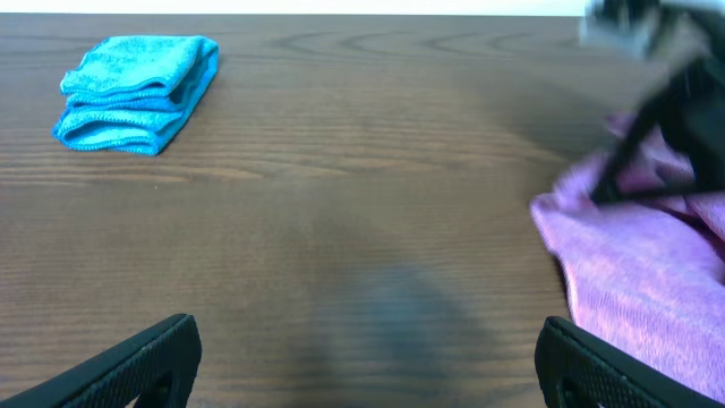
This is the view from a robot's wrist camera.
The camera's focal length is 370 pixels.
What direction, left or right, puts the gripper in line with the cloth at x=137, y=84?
left
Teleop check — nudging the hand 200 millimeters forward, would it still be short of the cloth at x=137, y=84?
yep
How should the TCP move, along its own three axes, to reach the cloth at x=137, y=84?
left: 193 millimeters, up: 28 millimeters, forward: 249 millimeters
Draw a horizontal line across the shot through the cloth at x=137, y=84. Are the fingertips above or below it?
below
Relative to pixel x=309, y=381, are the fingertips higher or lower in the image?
higher
